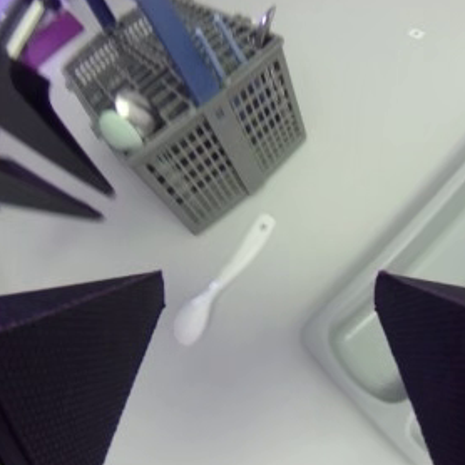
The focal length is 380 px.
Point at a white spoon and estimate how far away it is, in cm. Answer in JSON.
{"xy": [224, 278], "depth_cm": 30.8}
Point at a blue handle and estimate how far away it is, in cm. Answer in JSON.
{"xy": [158, 25], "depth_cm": 20.1}
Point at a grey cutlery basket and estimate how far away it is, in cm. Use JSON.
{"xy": [241, 121], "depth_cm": 28.6}
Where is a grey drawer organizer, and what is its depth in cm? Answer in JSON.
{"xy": [464, 236], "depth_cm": 27.0}
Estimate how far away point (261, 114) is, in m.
0.302
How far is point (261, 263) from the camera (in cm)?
30.7
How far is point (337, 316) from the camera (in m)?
0.235
